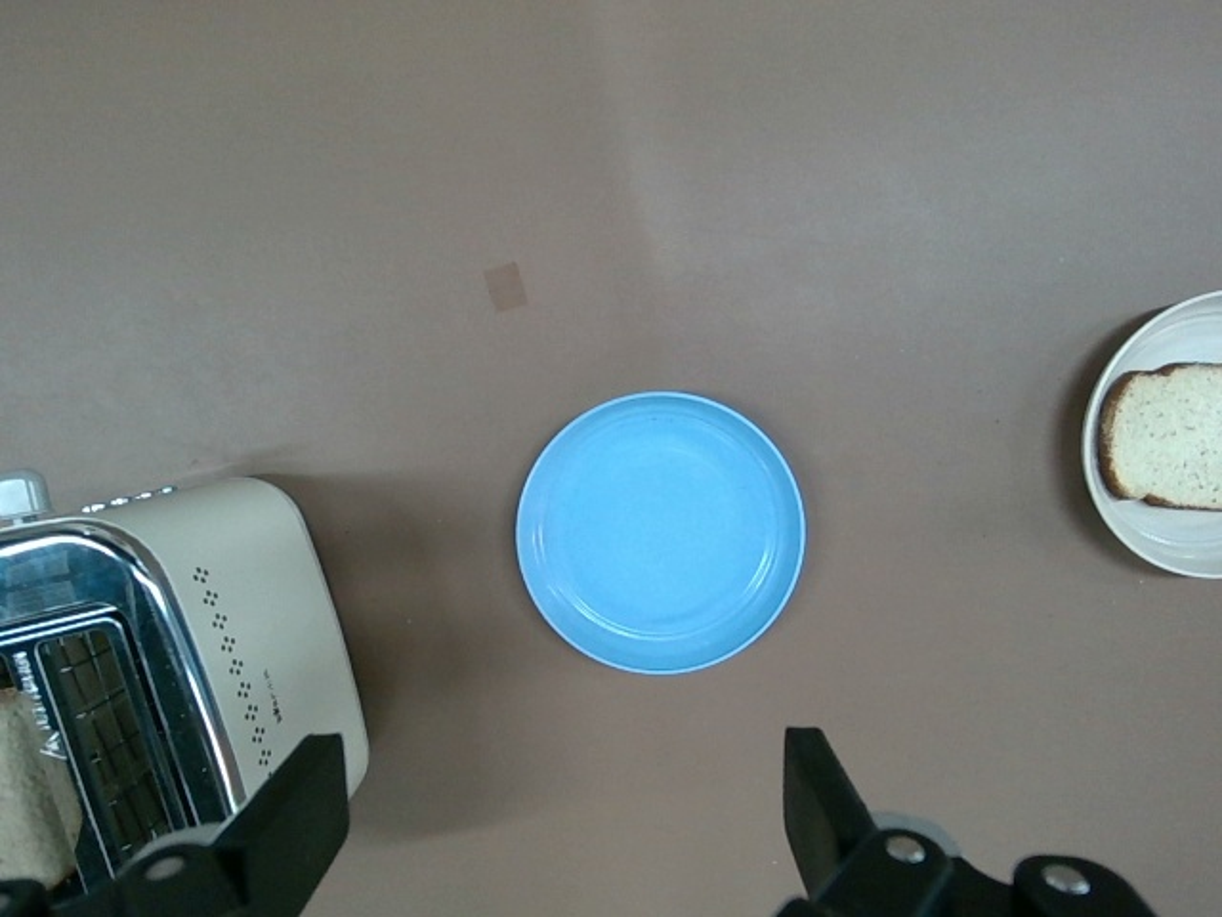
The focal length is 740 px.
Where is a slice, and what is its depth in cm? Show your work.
Pixel: (1159, 421)
Opposite edges: (1159, 369), (1159, 505)
Size in pixels = 505 - 369 = 136 px
Physical size ≈ 9.4 cm
Depth = focal length · physical size / size in pixels = 740 · 9.4 / 136 = 51.1 cm
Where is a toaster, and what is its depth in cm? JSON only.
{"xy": [172, 640], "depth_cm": 35.8}
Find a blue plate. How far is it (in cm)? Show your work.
Pixel: (659, 511)
Opposite edges: (518, 533), (804, 533)
Size in pixels = 804 - 518 = 286 px
Physical size ≈ 19.9 cm
Depth = focal length · physical size / size in pixels = 740 · 19.9 / 286 = 51.5 cm
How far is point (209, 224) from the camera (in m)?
0.506
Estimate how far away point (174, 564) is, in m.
0.371
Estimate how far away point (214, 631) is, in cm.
38.3
